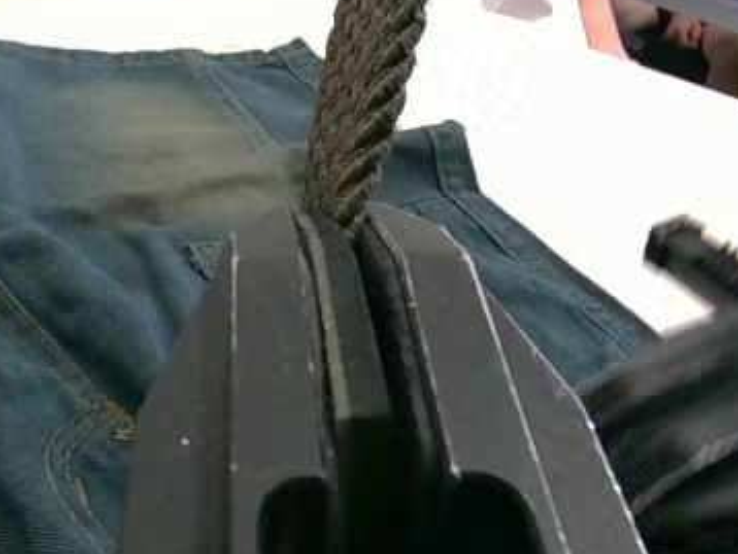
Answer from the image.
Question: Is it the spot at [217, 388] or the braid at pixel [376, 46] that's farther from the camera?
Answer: the braid at pixel [376, 46]

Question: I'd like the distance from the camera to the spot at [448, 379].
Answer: approx. 6.4 centimeters

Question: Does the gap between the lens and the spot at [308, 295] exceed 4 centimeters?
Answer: yep

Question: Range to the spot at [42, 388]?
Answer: approx. 23.6 centimeters

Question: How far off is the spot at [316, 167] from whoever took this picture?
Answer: approx. 10.1 centimeters

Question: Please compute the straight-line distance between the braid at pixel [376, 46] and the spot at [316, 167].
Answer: approx. 1.7 centimeters

